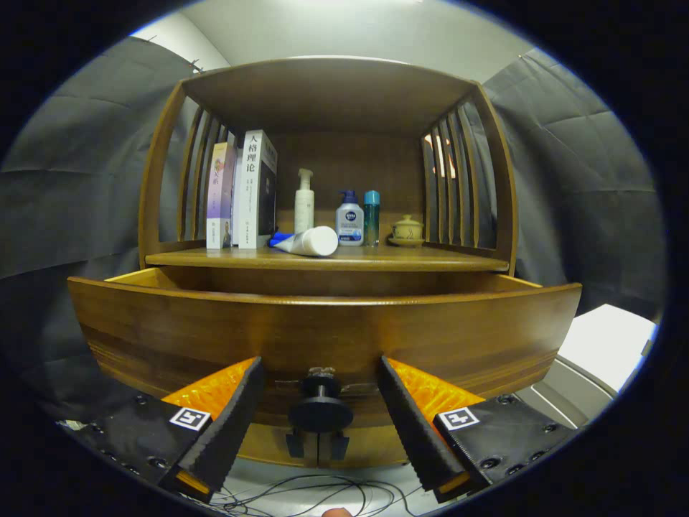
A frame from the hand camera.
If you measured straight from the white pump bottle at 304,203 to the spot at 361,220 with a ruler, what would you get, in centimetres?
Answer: 12.8
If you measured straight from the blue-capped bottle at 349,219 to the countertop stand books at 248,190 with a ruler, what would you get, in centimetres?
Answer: 21.7
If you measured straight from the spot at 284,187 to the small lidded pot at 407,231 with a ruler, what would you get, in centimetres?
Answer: 33.6
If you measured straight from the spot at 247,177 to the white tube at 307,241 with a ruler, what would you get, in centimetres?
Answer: 22.6
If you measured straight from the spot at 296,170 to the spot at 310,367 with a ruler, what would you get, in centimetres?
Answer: 56.7
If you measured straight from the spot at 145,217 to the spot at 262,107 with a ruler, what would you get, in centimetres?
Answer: 37.3
